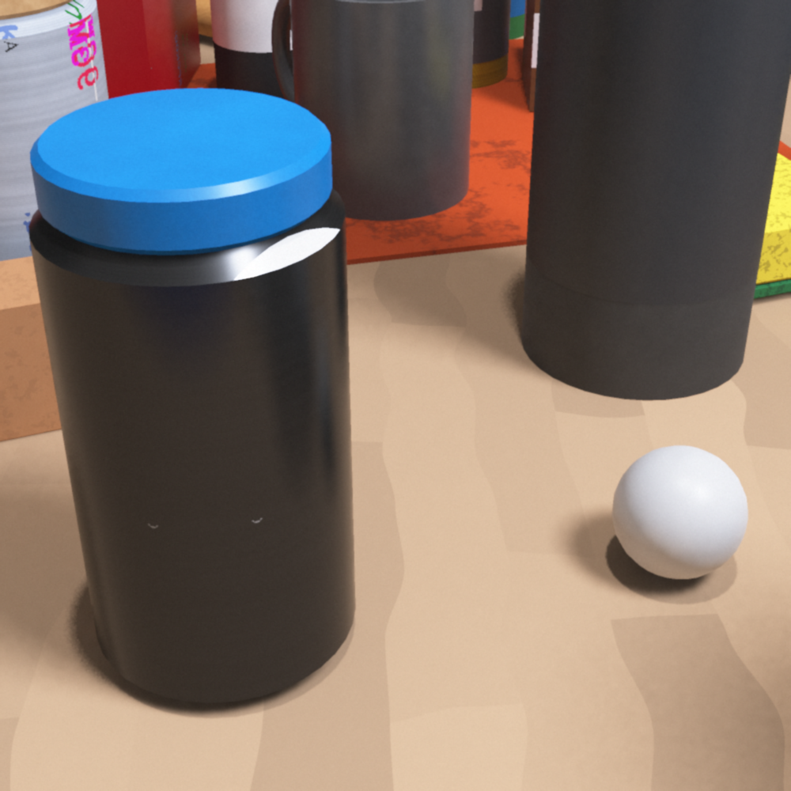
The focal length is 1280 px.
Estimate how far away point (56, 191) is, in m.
0.275
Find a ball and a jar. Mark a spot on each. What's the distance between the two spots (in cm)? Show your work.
Ball: at (679, 512), depth ≈ 36.5 cm
Jar: at (202, 383), depth ≈ 28.6 cm
Offset across the image ≈ 12.9 cm
Depth offset = 36.5 - 28.6 = 7.9 cm
Straight-line distance = √(offset across the image² + depth offset²) = √(12.9² + 7.9²) = 15.1 cm
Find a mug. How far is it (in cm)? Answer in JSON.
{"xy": [384, 96], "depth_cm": 57.3}
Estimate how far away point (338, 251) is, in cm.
29.9
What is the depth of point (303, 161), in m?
0.281
